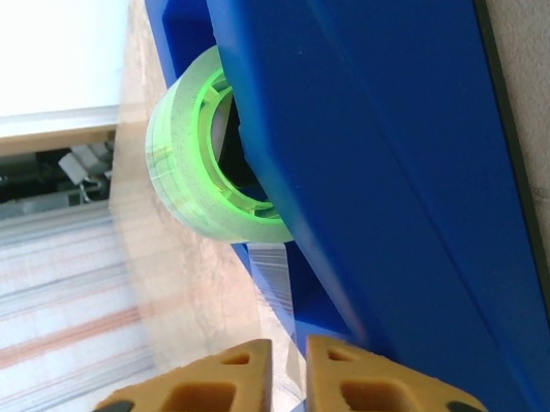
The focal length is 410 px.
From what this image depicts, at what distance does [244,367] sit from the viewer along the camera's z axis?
7.6 cm

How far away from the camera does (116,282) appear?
915 millimetres

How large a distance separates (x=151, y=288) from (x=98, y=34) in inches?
14.90

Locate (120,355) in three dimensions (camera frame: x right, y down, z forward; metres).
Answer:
(-0.330, 0.320, 0.874)

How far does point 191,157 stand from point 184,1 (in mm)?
45

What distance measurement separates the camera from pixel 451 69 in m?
0.088

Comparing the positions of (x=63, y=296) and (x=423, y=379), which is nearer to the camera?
(x=423, y=379)

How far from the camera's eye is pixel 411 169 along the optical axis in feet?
0.268

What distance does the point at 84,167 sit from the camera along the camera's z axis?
9.653 feet

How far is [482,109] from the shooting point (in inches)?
3.60

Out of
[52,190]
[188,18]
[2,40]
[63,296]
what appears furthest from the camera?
[52,190]

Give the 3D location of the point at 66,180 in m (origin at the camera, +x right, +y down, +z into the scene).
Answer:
(-1.800, -0.223, 3.564)

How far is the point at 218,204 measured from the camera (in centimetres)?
8.2

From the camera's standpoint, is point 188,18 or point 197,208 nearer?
point 197,208

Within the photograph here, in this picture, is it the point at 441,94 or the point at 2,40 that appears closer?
the point at 441,94

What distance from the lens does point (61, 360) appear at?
83.3cm

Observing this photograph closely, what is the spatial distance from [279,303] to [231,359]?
0.113 feet

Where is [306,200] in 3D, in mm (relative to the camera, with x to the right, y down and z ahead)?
(6, -1, 74)

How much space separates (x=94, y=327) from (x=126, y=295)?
0.090 m

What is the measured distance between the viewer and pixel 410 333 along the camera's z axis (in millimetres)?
81

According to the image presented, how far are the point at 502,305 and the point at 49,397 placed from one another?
940 millimetres

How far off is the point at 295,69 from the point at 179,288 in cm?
43.6

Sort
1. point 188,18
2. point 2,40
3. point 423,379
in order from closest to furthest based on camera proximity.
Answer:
point 423,379 → point 188,18 → point 2,40
